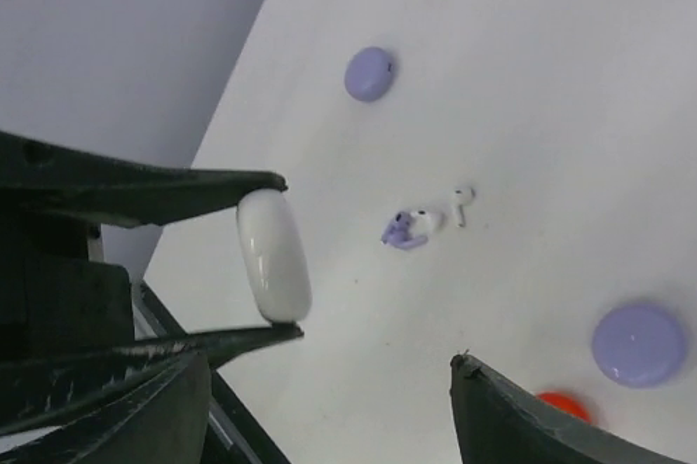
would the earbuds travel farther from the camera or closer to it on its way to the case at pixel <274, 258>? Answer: Closer.
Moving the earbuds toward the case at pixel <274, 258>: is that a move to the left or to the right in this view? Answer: Left.
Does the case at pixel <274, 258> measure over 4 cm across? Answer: No.
